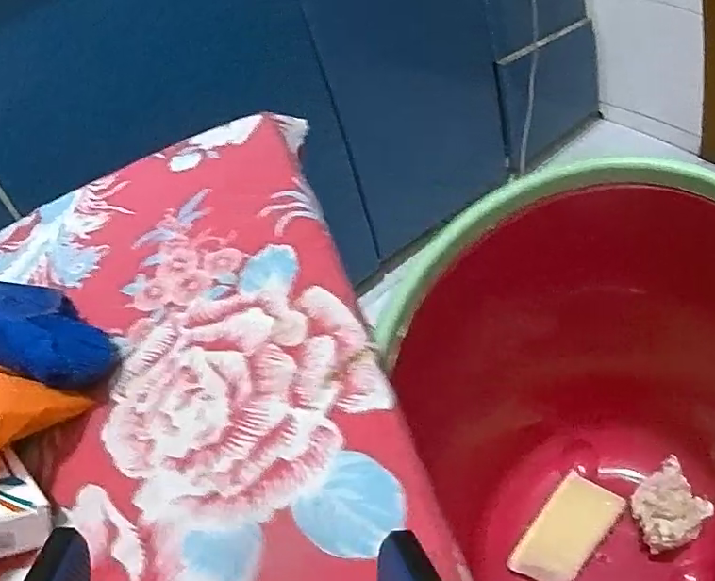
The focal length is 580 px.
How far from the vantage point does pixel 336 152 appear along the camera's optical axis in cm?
88.0

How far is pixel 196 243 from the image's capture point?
293 mm

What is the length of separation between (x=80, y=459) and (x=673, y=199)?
12.09 inches

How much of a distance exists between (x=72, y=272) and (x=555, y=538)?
37.1 centimetres

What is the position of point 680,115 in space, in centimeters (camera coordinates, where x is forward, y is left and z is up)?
(116.8, -76.8, 43.2)

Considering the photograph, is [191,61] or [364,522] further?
[191,61]

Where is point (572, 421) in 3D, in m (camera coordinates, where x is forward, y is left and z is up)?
(0.416, -0.167, -0.092)

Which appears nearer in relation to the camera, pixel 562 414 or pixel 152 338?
pixel 152 338

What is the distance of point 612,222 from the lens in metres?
0.296

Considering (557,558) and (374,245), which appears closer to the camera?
(557,558)

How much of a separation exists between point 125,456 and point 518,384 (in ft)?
0.863

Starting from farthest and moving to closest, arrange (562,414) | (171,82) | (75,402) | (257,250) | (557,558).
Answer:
(171,82), (562,414), (557,558), (257,250), (75,402)

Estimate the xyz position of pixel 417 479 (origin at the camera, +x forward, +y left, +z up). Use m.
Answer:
(0.168, -0.019, -0.056)

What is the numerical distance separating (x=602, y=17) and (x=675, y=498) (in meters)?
1.180

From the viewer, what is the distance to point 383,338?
26.2 cm

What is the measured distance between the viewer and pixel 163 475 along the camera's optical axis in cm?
18.8

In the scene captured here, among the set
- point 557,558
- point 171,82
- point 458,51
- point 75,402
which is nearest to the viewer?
point 75,402

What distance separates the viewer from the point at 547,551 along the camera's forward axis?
1.218 feet

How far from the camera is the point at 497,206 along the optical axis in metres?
0.291

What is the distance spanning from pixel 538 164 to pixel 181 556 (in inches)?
48.36

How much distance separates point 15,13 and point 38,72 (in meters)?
0.077

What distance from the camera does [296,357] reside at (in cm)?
21.6

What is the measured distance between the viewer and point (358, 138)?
2.945 feet
